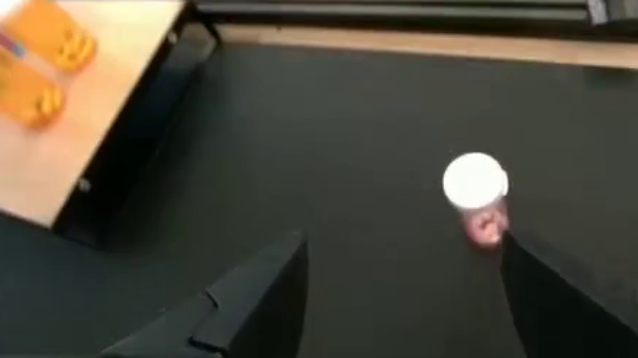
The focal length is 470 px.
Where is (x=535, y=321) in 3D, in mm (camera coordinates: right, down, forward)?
(41, 27, 84)

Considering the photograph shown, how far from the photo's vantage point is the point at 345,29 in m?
0.364

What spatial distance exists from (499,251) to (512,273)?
0.164 meters

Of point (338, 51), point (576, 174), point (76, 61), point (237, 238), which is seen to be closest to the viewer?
point (576, 174)

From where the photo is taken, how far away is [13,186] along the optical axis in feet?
1.218

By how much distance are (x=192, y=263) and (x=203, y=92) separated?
152 millimetres

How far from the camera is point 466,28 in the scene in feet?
1.035

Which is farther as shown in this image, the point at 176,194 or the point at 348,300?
the point at 176,194

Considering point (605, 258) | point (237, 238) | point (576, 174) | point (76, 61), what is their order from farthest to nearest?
point (76, 61)
point (237, 238)
point (576, 174)
point (605, 258)

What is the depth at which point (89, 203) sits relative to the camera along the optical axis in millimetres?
360

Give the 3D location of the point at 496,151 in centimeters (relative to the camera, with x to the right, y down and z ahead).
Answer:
(10.7, -1.7, 27.3)

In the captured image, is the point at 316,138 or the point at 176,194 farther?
the point at 176,194

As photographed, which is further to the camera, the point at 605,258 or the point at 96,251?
the point at 96,251

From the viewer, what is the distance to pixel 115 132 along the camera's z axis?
363 millimetres

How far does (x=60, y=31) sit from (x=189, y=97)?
10.8 cm

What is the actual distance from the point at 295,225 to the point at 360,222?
0.045 metres

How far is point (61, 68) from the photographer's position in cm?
40.9

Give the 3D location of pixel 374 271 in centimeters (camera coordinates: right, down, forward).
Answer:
(3.3, 5.4, 27.2)

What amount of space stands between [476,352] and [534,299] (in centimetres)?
16.4

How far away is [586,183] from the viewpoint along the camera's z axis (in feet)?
0.795

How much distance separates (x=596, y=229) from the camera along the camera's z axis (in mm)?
230

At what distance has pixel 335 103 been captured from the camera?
13.42 inches

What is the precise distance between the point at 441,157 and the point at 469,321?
0.100m
